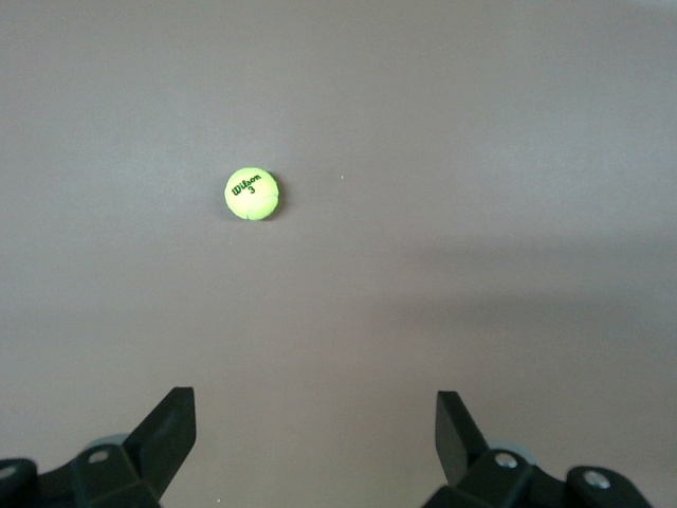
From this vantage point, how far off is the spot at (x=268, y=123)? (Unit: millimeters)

562 millimeters.

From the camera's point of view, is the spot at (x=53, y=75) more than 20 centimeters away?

Yes.

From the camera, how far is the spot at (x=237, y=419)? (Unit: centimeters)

61.9 centimeters.

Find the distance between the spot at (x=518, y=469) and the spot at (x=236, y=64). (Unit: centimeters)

58.1 centimeters.

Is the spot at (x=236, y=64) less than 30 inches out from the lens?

Yes.

